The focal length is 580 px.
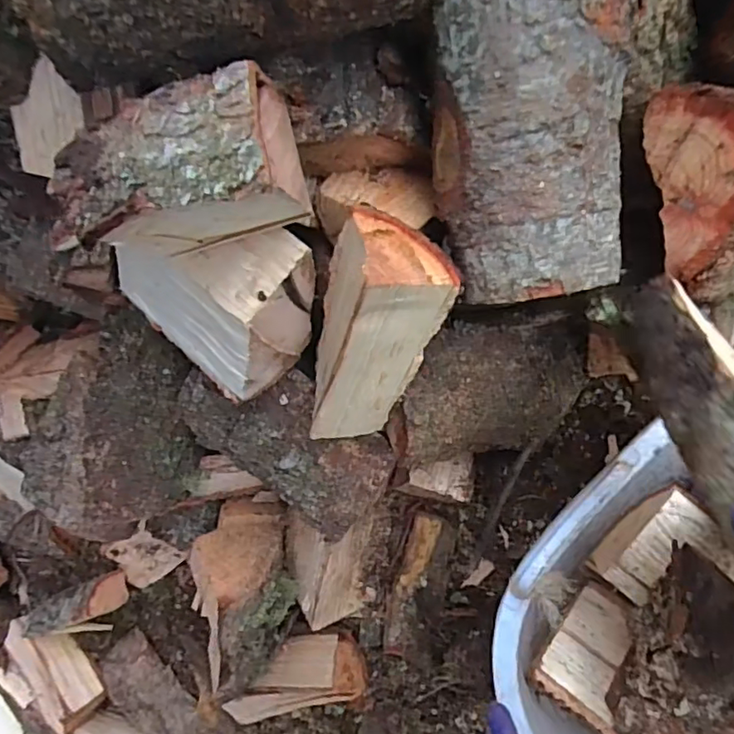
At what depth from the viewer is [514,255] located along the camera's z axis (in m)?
0.38

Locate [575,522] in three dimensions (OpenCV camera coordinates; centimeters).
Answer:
(17.8, 13.3, 49.9)

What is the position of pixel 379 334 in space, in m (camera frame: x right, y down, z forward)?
(0.009, -0.024, 0.430)

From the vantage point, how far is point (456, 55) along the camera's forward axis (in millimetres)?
368

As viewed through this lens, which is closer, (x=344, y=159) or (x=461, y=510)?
(x=344, y=159)

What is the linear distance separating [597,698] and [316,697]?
0.41m

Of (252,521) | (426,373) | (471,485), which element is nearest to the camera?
(426,373)

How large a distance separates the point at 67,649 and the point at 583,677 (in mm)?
905

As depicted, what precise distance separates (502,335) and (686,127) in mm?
234

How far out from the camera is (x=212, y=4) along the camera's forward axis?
34.4 centimetres

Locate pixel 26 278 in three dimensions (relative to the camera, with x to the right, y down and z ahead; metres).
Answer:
(-0.350, -0.091, 0.601)

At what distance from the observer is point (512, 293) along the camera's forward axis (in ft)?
1.27

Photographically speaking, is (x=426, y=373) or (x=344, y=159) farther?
(x=426, y=373)

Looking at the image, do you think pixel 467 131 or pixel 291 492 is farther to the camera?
pixel 291 492

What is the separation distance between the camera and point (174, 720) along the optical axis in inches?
38.14

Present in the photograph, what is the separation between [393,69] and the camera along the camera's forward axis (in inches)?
17.08

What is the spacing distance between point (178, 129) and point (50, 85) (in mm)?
163

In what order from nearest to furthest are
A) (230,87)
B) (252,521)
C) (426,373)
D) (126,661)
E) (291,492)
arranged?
(230,87), (426,373), (291,492), (252,521), (126,661)

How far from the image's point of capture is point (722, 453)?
316 mm

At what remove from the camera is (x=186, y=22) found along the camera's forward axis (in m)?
0.35

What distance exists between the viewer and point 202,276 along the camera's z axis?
45.2 cm

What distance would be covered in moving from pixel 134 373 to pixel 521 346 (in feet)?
1.26

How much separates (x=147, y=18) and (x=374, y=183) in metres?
0.20
